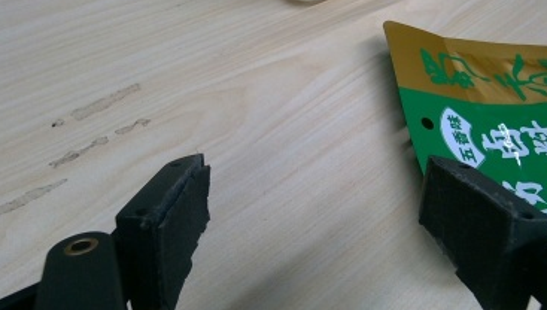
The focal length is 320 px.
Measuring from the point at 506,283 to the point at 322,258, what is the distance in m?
0.087

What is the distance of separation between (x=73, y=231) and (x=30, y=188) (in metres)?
0.033

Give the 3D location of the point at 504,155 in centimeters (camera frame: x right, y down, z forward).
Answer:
(12.8, 0.0, 17.3)

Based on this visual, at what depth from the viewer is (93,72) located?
0.198m

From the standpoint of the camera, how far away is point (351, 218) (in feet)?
0.524

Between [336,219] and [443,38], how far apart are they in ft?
0.528

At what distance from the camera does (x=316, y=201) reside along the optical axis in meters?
0.163

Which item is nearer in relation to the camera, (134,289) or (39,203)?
(134,289)

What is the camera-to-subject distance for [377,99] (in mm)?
200

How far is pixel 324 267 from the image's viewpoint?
0.147 metres

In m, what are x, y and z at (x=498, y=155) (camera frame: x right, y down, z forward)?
(0.124, 0.000, 0.173)

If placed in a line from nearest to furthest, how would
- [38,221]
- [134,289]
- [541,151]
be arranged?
1. [134,289]
2. [38,221]
3. [541,151]

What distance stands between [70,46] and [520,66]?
298 mm

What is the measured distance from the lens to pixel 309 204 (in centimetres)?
16.2

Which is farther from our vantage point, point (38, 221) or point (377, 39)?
point (377, 39)

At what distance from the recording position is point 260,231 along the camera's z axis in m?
0.154

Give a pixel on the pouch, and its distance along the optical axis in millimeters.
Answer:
(507, 116), 189 millimeters

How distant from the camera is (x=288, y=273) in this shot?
0.145m
